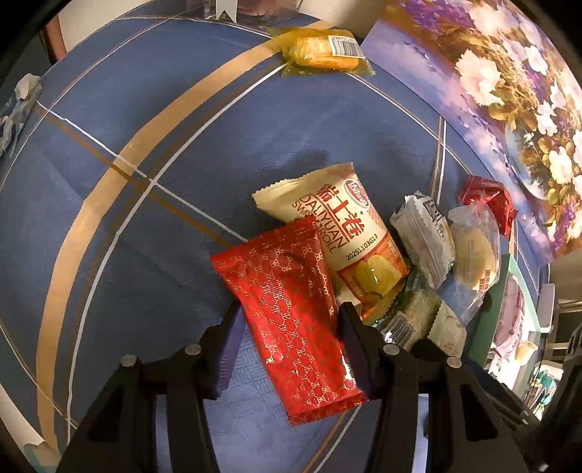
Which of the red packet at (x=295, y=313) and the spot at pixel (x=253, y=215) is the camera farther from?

The spot at pixel (x=253, y=215)

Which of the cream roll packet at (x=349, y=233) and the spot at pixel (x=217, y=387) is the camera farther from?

The cream roll packet at (x=349, y=233)

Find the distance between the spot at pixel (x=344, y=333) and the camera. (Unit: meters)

About 0.101 m

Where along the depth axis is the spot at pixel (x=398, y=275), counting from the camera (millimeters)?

About 120 mm

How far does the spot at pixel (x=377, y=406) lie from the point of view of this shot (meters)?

About 0.131 m

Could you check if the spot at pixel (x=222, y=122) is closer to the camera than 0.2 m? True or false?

True

